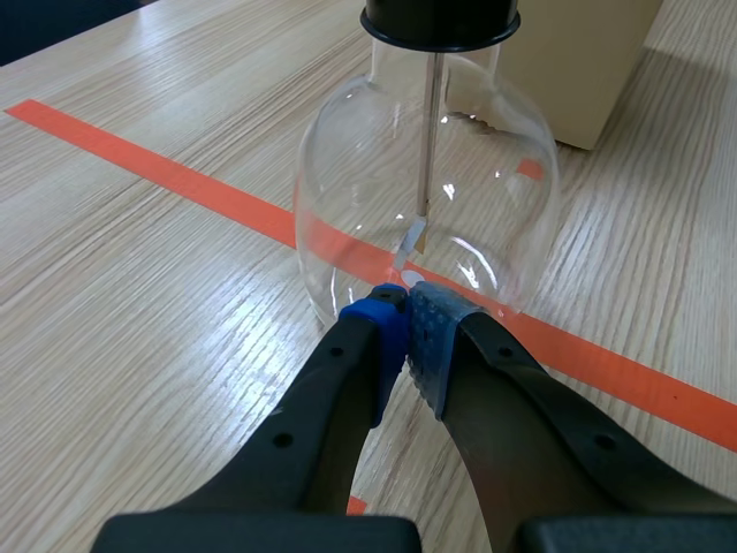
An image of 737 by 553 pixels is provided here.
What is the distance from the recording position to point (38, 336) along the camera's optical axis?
7.43 inches

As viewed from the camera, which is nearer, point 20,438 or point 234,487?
point 234,487

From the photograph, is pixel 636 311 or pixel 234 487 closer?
pixel 234 487

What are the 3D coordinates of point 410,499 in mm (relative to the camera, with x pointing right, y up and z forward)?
(13, -71, 149)

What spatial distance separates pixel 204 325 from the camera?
0.633ft

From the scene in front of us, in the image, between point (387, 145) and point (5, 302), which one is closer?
point (387, 145)

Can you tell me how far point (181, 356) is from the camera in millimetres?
183

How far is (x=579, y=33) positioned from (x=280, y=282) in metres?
0.198

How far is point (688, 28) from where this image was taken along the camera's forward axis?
15.24 inches

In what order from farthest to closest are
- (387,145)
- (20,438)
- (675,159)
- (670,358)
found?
(675,159), (670,358), (20,438), (387,145)

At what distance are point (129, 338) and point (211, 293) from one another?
3.8cm

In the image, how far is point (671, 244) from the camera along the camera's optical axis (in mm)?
224

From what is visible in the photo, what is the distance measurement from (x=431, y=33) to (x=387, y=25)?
0.43 inches

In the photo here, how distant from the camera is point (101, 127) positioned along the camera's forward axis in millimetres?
288

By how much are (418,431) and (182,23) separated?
1.328 feet

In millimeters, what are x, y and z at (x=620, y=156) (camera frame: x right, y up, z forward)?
(150, 78, 270)

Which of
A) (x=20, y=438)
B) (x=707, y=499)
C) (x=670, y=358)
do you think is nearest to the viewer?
(x=707, y=499)

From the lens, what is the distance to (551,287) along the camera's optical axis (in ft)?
0.679

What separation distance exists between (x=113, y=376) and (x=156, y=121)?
0.187 metres

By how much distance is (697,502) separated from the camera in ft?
0.205

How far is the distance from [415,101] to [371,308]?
0.056 m

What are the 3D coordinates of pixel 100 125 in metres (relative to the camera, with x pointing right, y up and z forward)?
(-0.176, 0.104, 0.290)

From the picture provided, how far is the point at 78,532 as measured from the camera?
0.143 metres
